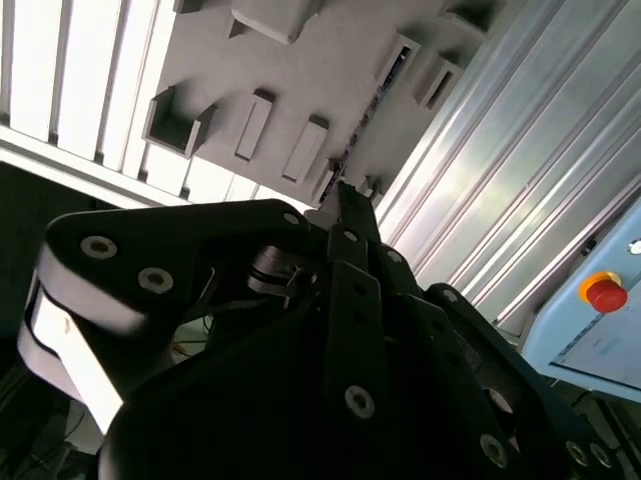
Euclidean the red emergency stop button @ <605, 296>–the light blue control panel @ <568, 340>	8 cm
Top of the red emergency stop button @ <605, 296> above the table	6 cm
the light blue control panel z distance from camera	40 cm
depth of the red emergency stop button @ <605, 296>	34 cm
